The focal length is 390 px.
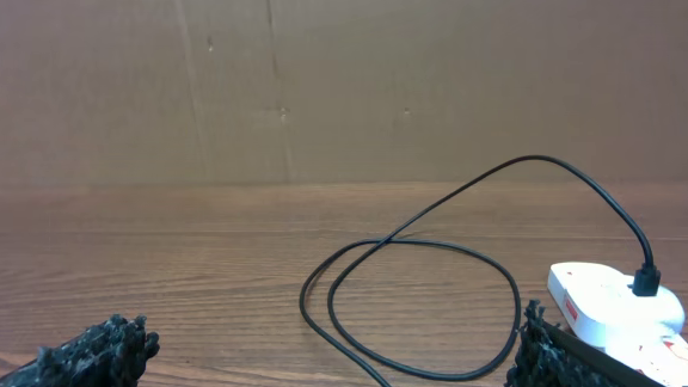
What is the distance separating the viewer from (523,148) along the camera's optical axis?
0.58 m

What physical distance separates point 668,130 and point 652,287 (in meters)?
0.39

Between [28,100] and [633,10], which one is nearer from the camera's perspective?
[633,10]

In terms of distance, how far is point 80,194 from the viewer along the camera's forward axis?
702 millimetres

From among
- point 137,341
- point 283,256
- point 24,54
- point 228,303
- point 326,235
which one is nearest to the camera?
point 137,341

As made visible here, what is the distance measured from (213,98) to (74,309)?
1.164 ft

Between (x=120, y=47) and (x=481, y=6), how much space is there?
0.54 meters

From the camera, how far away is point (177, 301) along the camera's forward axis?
0.41 m

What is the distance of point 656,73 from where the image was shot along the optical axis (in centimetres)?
52.0

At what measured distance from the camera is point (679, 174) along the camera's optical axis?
0.57 m

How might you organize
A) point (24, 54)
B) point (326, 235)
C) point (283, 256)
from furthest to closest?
point (24, 54) > point (326, 235) > point (283, 256)

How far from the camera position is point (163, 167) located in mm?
677

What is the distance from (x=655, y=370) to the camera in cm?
25.8

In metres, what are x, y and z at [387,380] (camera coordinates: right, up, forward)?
(0.034, -0.145, 0.299)

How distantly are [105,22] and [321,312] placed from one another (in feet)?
1.81

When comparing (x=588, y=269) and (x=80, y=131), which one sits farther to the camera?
(x=80, y=131)

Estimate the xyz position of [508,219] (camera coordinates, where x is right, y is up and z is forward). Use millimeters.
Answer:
(210, -33, 500)

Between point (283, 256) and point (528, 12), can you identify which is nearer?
point (283, 256)

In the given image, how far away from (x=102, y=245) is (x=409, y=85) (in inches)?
19.21

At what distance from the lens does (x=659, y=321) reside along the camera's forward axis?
0.27m

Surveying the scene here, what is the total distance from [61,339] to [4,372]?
45 mm

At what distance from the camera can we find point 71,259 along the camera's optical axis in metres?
0.50

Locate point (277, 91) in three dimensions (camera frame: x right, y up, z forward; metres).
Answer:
(-0.102, 0.157, 0.594)
